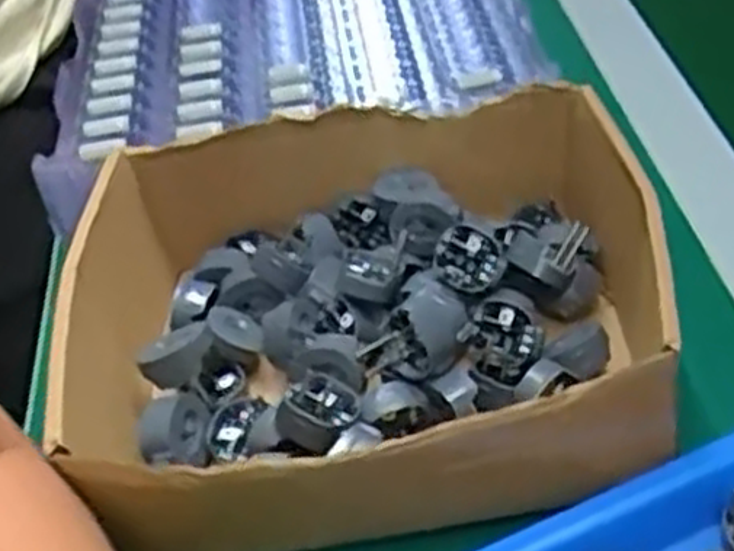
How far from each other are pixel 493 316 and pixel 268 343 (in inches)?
3.58

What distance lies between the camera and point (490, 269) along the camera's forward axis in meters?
0.414

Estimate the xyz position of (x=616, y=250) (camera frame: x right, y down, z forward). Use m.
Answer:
(0.104, -0.010, 0.422)

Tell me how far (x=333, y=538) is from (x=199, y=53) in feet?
0.926

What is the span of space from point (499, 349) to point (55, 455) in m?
0.160

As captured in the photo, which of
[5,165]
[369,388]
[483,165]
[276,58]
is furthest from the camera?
[5,165]

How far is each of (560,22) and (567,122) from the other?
215 millimetres

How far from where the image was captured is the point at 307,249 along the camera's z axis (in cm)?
45.5

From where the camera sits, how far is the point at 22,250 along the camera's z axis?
0.769 metres

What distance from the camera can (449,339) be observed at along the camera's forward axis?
392 millimetres

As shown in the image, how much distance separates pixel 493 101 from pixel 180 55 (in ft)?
0.568

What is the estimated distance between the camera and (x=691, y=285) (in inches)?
17.29

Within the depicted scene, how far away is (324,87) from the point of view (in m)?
0.507

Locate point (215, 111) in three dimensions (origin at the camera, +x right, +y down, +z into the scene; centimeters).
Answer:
(-6.9, -7.6, 49.8)

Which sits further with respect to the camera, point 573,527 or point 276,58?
point 276,58

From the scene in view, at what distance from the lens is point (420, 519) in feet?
1.156

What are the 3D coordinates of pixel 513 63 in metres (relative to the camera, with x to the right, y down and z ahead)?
(0.071, -0.103, 0.499)

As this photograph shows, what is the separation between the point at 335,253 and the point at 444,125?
76 millimetres

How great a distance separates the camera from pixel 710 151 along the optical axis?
1.787ft

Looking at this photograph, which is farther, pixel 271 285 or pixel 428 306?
pixel 271 285

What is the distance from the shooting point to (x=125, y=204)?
1.484ft

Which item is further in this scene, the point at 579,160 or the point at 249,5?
the point at 249,5

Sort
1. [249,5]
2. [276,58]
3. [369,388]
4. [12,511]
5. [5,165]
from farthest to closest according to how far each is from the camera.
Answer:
1. [5,165]
2. [249,5]
3. [276,58]
4. [369,388]
5. [12,511]
